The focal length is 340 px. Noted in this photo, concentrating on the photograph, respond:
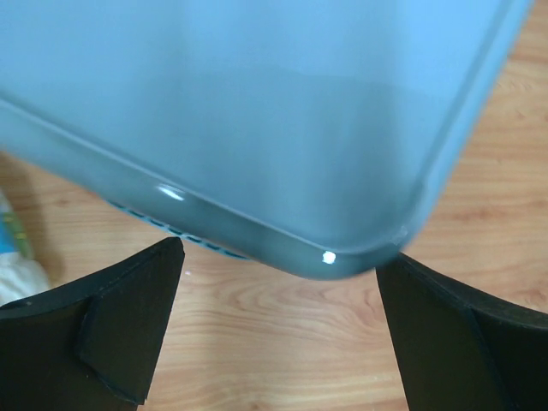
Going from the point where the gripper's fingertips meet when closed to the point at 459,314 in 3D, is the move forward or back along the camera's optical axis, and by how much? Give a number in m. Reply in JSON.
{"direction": "back", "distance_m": 0.069}

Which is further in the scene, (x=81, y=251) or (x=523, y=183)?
(x=523, y=183)

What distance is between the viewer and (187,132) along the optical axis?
0.139m

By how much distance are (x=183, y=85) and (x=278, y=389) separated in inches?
9.85

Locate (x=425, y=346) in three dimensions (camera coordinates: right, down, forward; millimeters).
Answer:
(44, 41, 99)

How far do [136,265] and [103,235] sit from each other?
16.1 cm

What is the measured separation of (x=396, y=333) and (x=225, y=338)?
0.588 ft

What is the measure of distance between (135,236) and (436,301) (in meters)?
0.218

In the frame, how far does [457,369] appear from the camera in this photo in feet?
0.264

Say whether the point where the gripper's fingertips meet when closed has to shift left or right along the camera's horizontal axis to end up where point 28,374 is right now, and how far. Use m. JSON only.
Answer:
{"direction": "left", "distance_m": 0.046}

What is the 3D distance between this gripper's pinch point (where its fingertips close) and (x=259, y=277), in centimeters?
12.7

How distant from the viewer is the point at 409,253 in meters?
0.294

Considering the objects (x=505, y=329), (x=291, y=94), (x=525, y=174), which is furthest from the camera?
(x=525, y=174)

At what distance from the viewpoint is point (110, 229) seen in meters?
0.246

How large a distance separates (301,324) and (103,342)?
0.703 feet

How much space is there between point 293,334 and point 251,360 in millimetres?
40

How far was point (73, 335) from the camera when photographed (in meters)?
0.073

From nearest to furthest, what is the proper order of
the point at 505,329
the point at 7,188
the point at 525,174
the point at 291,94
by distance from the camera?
the point at 505,329
the point at 291,94
the point at 7,188
the point at 525,174

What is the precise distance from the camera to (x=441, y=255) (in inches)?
11.80

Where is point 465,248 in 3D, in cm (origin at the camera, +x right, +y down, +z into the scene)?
(17.1, 3.7, 30.4)

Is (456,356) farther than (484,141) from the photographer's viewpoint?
No

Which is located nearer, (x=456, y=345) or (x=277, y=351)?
(x=456, y=345)

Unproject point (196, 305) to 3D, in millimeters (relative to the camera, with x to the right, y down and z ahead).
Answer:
(-65, 76, 262)

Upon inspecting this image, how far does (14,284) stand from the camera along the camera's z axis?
20.2 centimetres

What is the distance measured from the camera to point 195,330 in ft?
0.864

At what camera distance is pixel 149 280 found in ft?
0.373

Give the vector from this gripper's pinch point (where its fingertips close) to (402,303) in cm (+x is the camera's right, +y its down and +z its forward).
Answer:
(4.4, 1.5, -3.3)
